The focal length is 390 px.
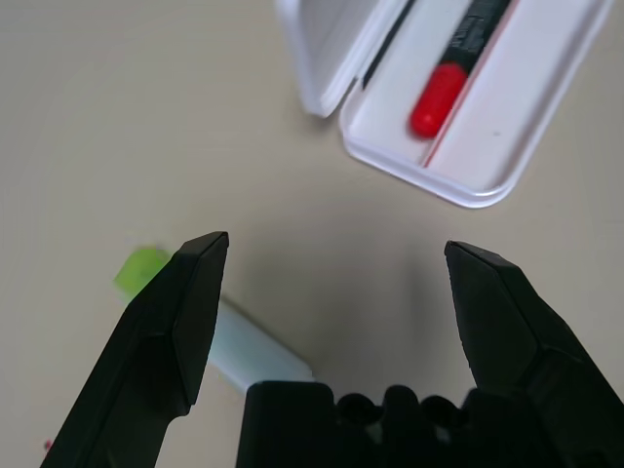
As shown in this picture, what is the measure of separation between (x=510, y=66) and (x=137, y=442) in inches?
8.14

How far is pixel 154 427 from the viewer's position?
78 millimetres

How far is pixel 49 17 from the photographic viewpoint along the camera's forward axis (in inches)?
10.78

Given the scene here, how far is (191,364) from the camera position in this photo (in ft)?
0.29

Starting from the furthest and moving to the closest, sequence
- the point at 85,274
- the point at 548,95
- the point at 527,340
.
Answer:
the point at 85,274
the point at 548,95
the point at 527,340

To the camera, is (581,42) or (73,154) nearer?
(581,42)

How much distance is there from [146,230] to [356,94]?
13.6cm

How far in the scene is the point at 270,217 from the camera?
200 mm

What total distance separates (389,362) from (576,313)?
0.08 metres

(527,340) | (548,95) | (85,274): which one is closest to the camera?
(527,340)

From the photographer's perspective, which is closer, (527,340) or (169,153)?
(527,340)

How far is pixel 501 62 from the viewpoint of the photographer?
0.18m

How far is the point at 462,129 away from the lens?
7.19 inches

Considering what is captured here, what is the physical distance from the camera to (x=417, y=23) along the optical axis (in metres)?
0.20

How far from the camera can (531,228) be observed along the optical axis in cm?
16.9

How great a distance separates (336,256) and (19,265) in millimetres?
196

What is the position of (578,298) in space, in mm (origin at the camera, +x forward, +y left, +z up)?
(158, -111, -27)

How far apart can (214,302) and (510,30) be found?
189 mm

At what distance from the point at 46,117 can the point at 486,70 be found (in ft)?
0.89

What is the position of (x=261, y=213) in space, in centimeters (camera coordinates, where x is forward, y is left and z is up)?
(20.2, 2.6, 1.1)

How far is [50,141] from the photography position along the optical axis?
24.9 centimetres

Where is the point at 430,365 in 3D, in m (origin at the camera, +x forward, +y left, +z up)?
(0.166, -0.051, -0.057)

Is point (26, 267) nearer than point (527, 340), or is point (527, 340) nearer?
point (527, 340)
